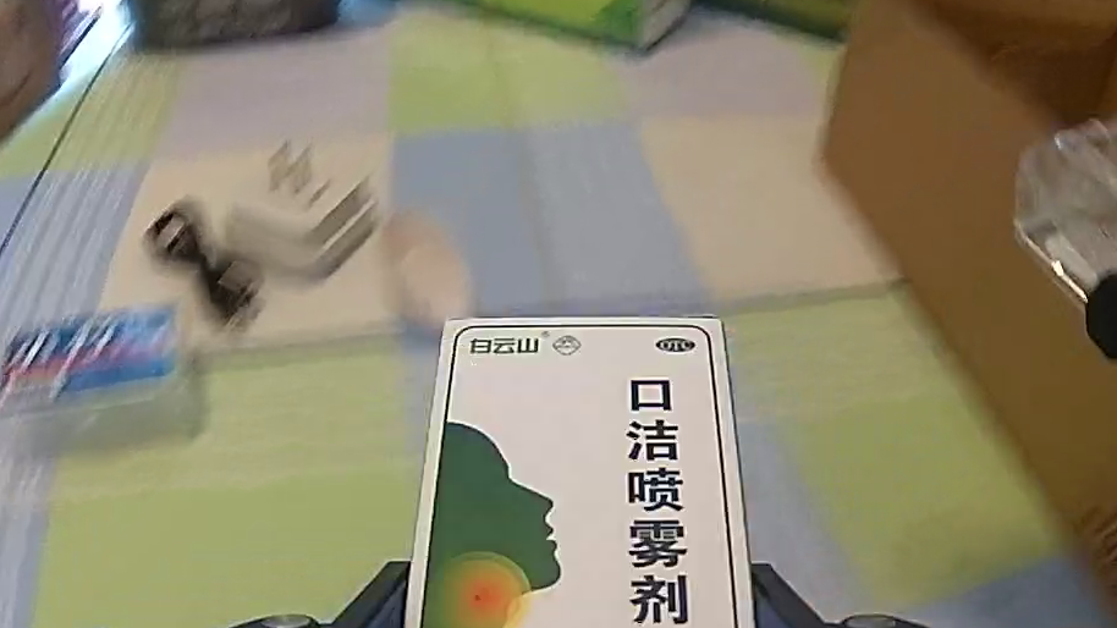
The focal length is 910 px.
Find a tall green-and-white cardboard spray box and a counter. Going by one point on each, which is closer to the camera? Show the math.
Tall green-and-white cardboard spray box: pixel (579, 560), depth ~ 14.0 cm
Counter: pixel (135, 535), depth ~ 30.5 cm
Compare the depths: 14.0 < 30.5
Closer to the camera: tall green-and-white cardboard spray box
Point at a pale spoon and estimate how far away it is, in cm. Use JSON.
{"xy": [432, 273], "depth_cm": 41.0}
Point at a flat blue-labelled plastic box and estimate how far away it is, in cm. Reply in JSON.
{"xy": [94, 367], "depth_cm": 32.6}
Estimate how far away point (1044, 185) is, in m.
0.200
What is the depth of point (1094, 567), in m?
0.308
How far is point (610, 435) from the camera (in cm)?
15.5
